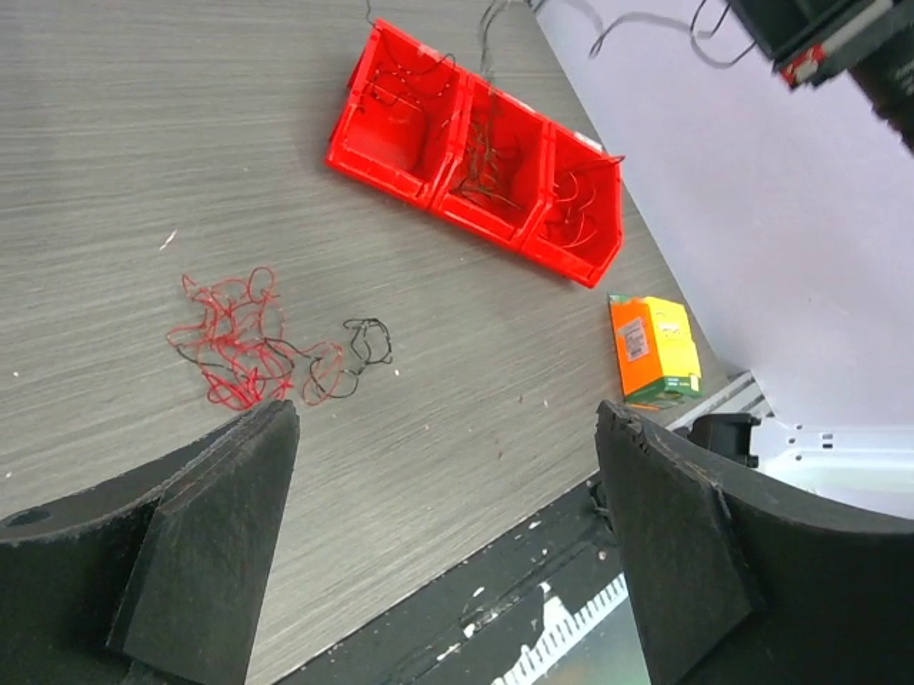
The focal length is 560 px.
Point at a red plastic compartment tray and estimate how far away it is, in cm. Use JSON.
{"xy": [397, 134], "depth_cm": 67.3}
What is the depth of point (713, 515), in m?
0.084
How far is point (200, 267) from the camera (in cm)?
49.9
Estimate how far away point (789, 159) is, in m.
0.748
